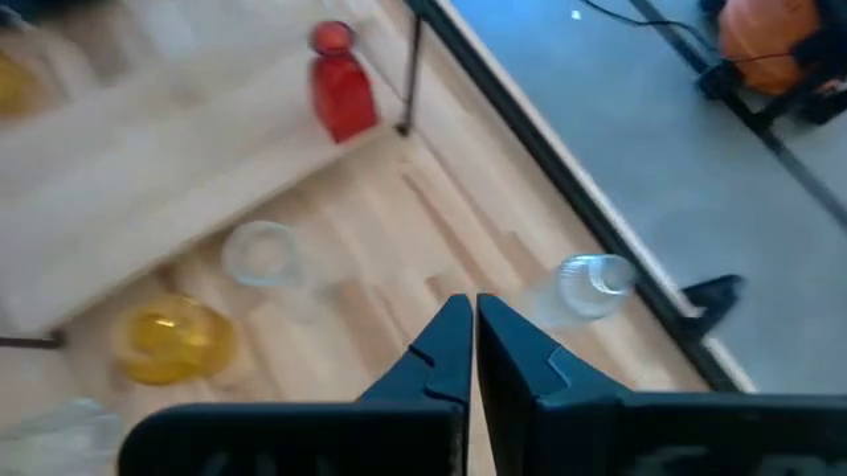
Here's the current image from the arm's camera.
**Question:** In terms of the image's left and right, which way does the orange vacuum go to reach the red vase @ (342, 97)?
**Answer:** left

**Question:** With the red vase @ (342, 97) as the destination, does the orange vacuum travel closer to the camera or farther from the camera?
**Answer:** closer

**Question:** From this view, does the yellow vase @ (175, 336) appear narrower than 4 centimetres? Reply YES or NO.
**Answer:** NO

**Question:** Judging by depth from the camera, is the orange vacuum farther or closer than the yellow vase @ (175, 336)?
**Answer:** farther

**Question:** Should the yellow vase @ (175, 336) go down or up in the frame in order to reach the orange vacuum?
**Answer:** up

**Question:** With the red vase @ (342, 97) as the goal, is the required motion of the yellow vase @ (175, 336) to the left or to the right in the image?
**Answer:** right

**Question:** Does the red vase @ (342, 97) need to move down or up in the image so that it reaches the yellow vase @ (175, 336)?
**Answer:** down

